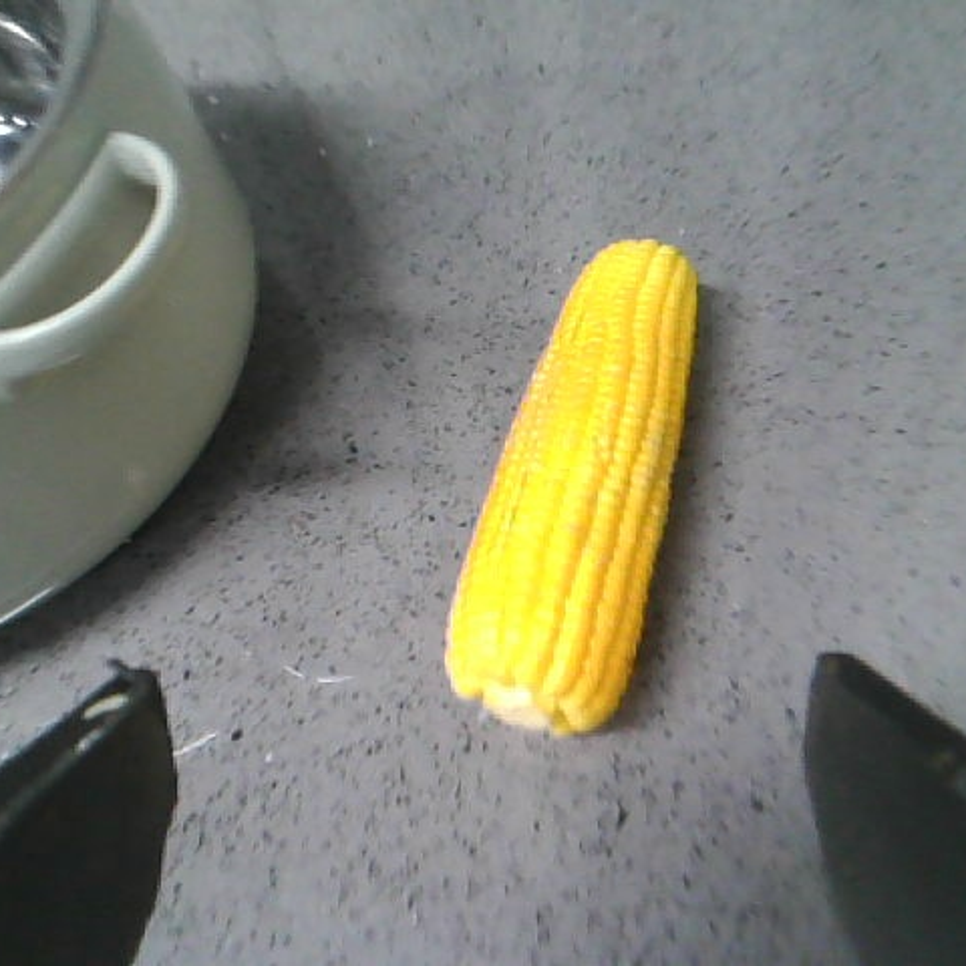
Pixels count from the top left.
[request] If only the left half of the picture were blacked out, would the pot at (41, 246) be mostly blacked out too?
A) yes B) no
[reply] A) yes
[request] If the image centre were the origin and the x-axis pointed left, would the pot at (41, 246)'s x value be positive or negative?
A) negative B) positive
[reply] B) positive
